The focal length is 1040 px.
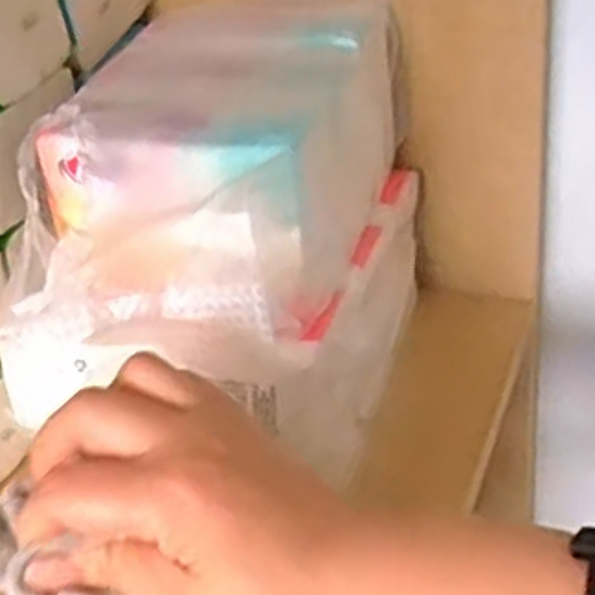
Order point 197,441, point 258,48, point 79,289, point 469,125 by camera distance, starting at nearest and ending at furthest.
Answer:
point 197,441 < point 79,289 < point 258,48 < point 469,125

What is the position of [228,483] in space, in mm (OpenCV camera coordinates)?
(-22, 59, 331)

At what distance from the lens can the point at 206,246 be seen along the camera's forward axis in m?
0.41

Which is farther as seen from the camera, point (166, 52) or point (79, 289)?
point (166, 52)

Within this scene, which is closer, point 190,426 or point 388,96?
point 190,426

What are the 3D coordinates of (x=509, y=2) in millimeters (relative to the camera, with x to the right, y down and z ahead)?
(107, -149, 531)

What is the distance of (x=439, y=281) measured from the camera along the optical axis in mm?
626

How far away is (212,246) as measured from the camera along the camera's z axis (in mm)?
407

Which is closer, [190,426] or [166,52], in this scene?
[190,426]

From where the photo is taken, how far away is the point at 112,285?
431mm

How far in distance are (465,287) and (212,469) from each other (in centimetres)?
31.9

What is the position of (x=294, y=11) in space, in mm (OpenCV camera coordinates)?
(-2, -148, 538)

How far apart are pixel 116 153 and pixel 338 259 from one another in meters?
0.12

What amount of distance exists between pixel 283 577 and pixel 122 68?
0.29m

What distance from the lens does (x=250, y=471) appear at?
340mm

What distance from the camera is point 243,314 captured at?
41.8 cm

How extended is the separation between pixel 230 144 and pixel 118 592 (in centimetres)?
19.0

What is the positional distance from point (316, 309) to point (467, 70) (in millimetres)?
170

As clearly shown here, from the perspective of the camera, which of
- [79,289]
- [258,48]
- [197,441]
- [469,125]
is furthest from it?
[469,125]

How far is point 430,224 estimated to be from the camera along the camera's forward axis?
610 millimetres

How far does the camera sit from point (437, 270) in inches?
24.53

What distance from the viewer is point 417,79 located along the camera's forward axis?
1.867 ft

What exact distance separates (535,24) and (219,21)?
161 millimetres
